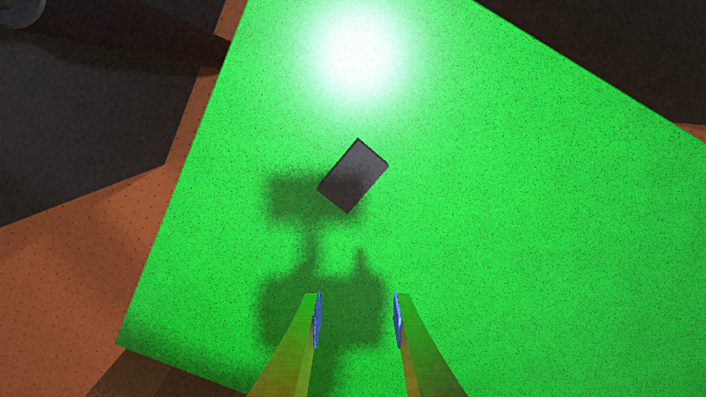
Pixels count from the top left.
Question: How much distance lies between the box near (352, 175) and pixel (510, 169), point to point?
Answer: 8.4 in

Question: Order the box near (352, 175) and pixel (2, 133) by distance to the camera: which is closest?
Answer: The box near (352, 175)

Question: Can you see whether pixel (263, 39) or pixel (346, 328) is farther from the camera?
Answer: Pixel (346, 328)

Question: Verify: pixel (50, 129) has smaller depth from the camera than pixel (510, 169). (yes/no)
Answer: No

